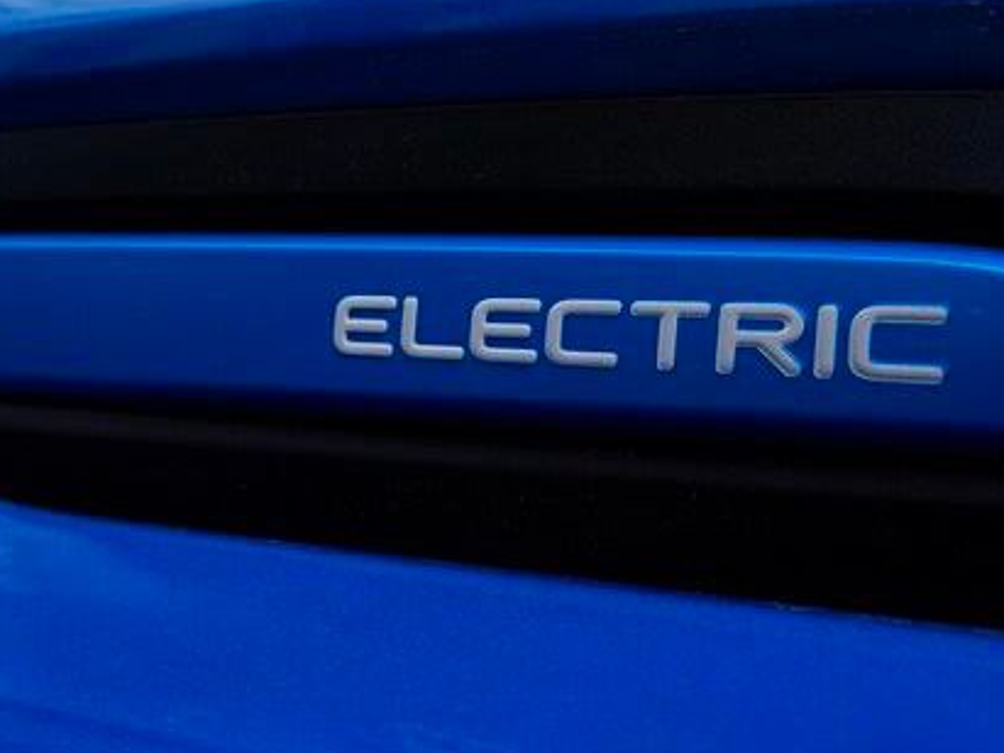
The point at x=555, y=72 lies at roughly 860 millimetres from the camera.
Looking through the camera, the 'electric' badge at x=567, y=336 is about 850 millimetres away.
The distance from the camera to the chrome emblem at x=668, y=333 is 831 millimetres.
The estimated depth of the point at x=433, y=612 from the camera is 862 millimetres.
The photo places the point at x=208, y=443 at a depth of 931 millimetres.
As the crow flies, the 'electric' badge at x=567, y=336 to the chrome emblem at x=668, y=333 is 31 millimetres.
